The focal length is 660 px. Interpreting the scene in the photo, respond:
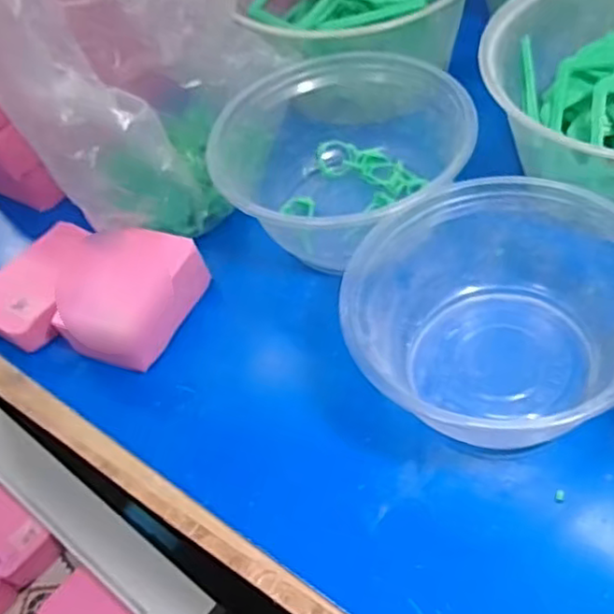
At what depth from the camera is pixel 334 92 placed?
0.44m

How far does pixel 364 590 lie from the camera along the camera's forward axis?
26.3cm

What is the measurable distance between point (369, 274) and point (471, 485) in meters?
0.10

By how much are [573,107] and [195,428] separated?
0.26m

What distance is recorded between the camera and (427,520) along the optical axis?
0.27m

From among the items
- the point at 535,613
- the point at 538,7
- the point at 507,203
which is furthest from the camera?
the point at 538,7

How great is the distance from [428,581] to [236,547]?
86mm

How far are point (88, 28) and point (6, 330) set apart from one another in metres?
0.15

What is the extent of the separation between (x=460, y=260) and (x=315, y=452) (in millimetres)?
121

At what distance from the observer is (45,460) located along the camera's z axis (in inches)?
20.60

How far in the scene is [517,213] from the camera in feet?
1.03

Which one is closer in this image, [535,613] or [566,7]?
[535,613]

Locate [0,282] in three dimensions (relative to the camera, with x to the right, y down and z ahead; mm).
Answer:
(-158, -8, 396)

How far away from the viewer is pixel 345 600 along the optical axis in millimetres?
263

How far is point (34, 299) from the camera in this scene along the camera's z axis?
38.5cm

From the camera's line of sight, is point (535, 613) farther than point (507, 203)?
No

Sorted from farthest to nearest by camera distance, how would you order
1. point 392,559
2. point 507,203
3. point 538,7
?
point 538,7, point 507,203, point 392,559

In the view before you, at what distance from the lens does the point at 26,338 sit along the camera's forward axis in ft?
1.23

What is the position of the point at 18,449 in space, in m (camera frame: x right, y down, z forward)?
(-0.210, 0.113, 0.537)

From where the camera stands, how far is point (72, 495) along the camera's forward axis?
50.5cm

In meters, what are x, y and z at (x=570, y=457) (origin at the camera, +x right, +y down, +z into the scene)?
(0.119, 0.068, 0.275)

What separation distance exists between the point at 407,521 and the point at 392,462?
3.0 centimetres
